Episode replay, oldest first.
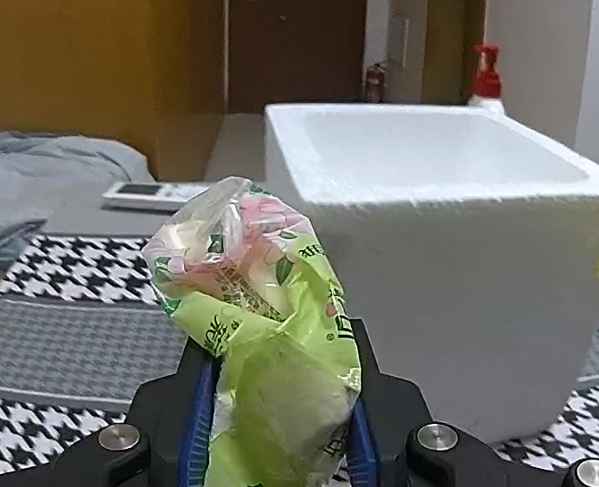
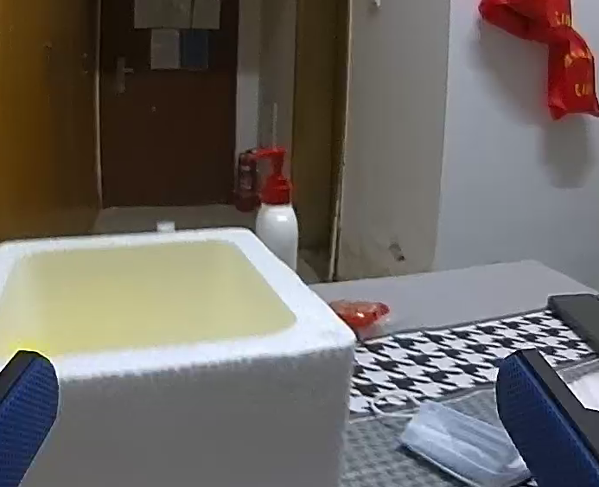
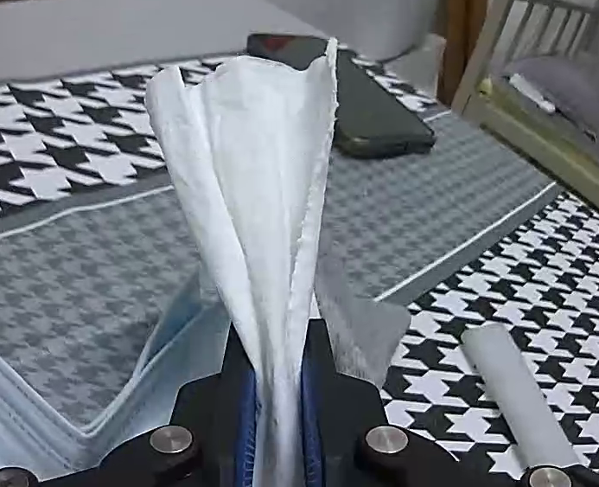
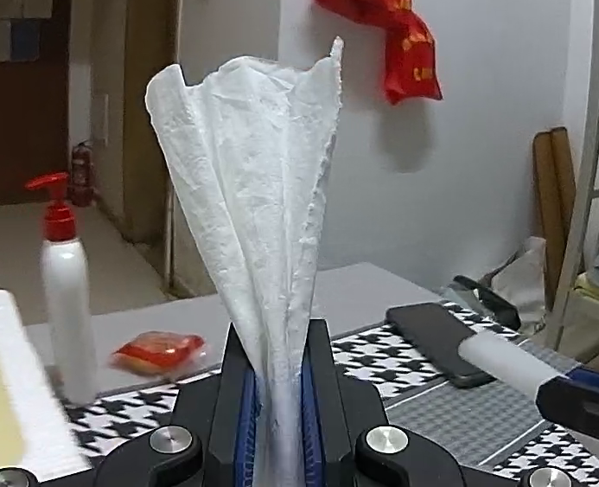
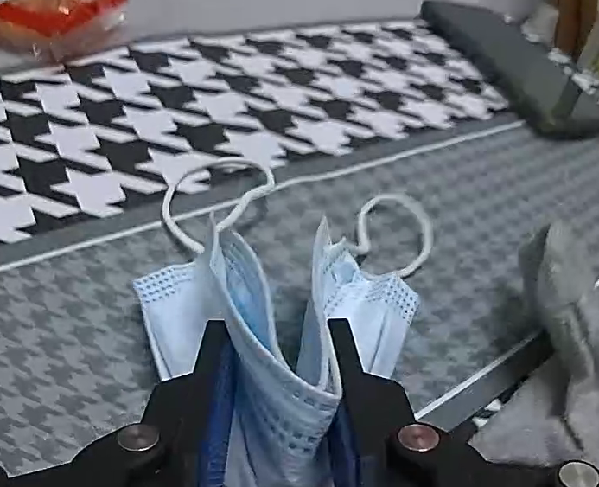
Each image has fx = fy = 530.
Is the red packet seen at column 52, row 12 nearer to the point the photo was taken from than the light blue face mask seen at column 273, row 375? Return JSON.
{"result": false}
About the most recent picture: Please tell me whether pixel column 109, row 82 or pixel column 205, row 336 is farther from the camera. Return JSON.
{"result": "pixel column 109, row 82"}
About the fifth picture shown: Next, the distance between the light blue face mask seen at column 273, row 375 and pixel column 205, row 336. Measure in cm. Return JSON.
{"result_cm": 1.8}
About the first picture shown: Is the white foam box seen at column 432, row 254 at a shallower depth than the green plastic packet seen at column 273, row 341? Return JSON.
{"result": false}
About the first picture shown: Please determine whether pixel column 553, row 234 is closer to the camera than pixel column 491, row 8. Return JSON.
{"result": true}
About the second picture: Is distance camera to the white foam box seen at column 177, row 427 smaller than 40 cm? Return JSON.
{"result": true}
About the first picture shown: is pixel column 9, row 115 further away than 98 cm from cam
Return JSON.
{"result": true}
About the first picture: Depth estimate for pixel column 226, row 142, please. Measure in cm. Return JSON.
{"result_cm": 330.0}
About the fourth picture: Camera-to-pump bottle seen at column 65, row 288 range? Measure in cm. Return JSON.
{"result_cm": 39.0}
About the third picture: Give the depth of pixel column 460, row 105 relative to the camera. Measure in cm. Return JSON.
{"result_cm": 135.9}
